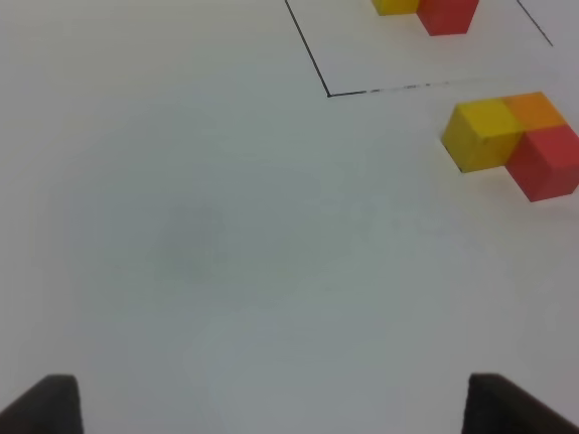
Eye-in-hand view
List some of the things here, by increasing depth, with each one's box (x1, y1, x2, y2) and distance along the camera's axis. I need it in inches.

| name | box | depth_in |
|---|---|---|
| red cube | [506, 125, 579, 201] | 17.6 |
| yellow cube | [442, 99, 525, 172] | 18.1 |
| orange cube | [503, 92, 567, 131] | 18.7 |
| white paper sheet | [289, 0, 554, 94] | 22.5 |

